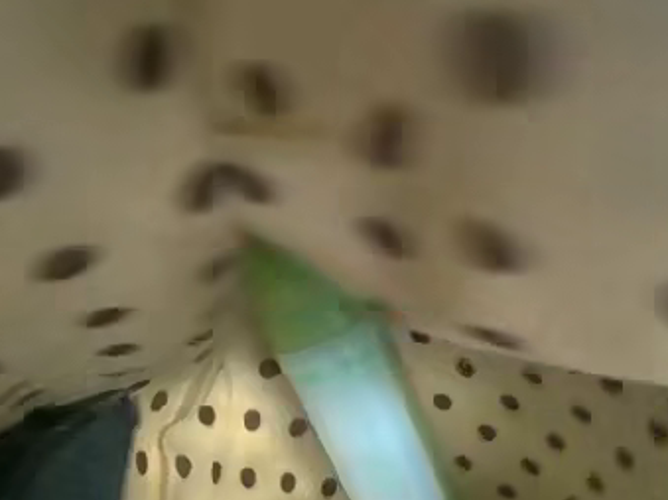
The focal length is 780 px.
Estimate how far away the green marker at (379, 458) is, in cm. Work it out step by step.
Physical size ~ 1.6 cm
Endpoints: (339, 480), (424, 436)
Size in pixels = sqrt((424 - 339)**2 + (480 - 436)**2) = 96 px
Depth = focal length * physical size / size in pixels = 780 * 1.6 / 96 = 13.0 cm
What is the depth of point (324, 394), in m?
0.12
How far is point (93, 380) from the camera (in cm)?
8.8
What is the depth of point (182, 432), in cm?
14.3
